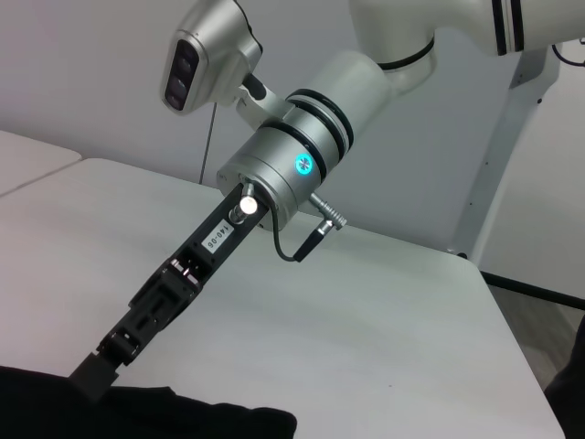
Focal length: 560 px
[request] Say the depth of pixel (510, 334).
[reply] 0.604m.
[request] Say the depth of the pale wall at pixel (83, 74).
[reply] 0.789m.
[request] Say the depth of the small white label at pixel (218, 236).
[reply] 0.341m.
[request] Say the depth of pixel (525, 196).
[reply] 2.437m.
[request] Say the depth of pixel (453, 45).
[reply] 0.726m.
